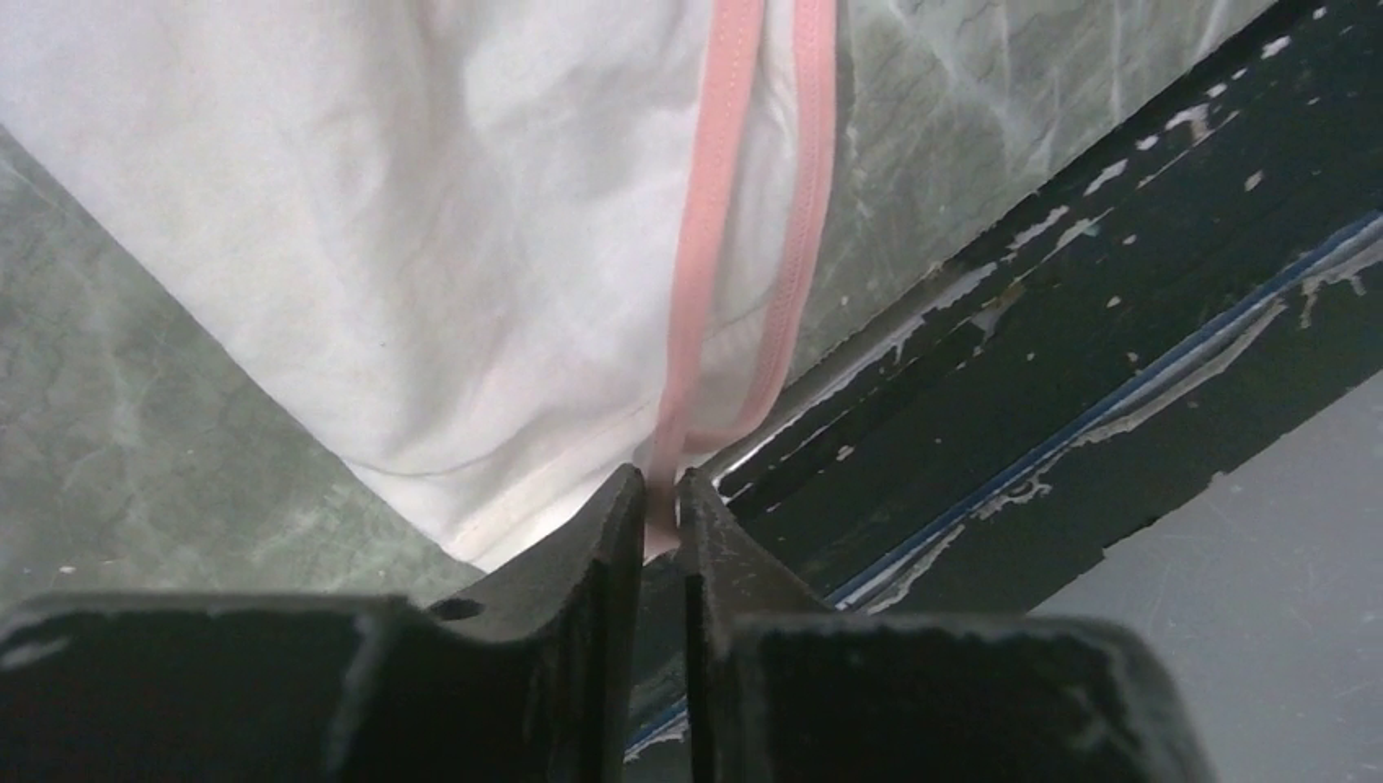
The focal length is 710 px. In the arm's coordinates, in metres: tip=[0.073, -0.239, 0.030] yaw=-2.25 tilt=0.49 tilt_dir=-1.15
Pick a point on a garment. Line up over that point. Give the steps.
Garment: at (468, 203)
Where the gripper would land: (648, 444)
Offset right in the picture ≈ -0.033 m
Offset up in the picture ≈ 0.055 m
Picture right, in the arm's axes = (cos(yaw), sin(yaw)) = (cos(-2.25), sin(-2.25)) = (-0.628, -0.778)
Picture up, in the arm's axes = (-sin(yaw), cos(yaw)) = (0.778, -0.628)
Move = offset right × picture right + offset up × picture up = -0.033 × (-0.628, -0.778) + 0.055 × (0.778, -0.628) = (0.064, -0.009) m
Target = tip + move = (0.073, -0.239) + (0.064, -0.009) = (0.137, -0.248) m
Distance to move = √(0.064² + (-0.009)²) = 0.065 m
Lined up before the move (within 0.02 m)? 0.065 ≥ 0.02, so no
